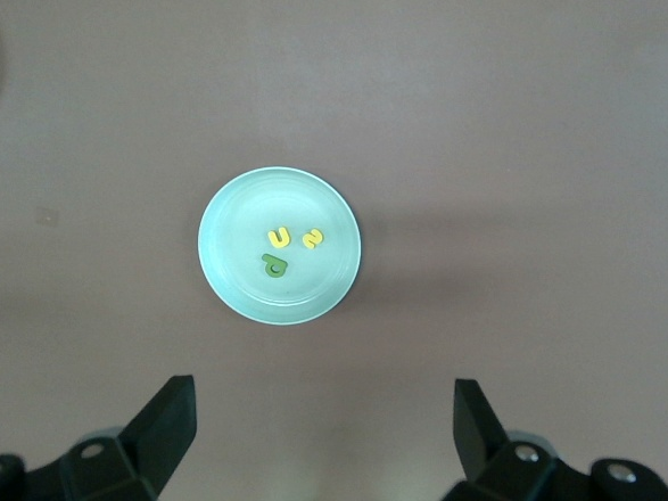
Input: Is the green plate at (x=278, y=233) positioned less than 75 cm from the arm's fingertips?
Output: yep
